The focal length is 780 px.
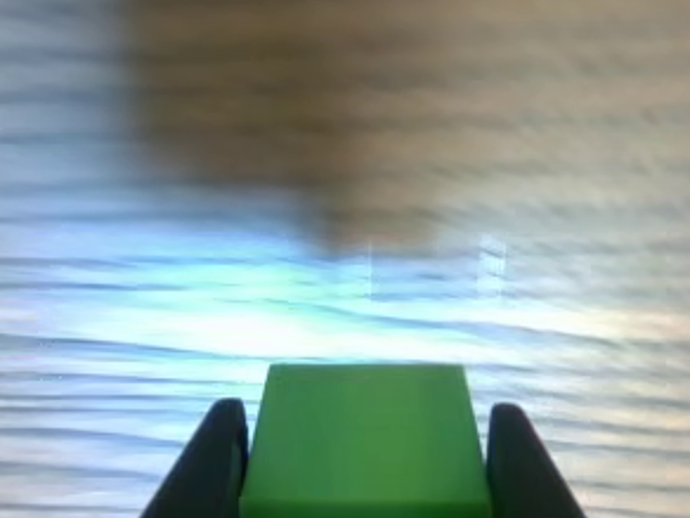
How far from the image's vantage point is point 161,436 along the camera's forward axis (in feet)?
0.547

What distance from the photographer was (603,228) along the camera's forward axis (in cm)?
15.1

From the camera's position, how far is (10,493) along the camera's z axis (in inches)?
6.74

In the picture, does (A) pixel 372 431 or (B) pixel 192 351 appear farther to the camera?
(B) pixel 192 351

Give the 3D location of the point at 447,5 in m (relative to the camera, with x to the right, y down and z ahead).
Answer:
(0.018, -0.045, 0.133)

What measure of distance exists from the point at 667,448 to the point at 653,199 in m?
0.059

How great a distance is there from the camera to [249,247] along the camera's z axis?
0.150 m

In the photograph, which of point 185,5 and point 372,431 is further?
point 185,5

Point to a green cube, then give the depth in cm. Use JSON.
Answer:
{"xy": [365, 495], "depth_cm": 8.0}

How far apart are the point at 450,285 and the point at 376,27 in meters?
0.053

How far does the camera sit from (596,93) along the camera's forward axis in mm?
140

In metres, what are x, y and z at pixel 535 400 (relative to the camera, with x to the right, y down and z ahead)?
(0.041, 0.030, 0.166)

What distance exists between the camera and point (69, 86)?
0.449 feet

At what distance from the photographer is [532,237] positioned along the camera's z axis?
151 millimetres

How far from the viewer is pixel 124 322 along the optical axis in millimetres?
156

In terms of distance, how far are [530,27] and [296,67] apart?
0.042m

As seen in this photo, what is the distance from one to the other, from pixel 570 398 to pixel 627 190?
4.7cm
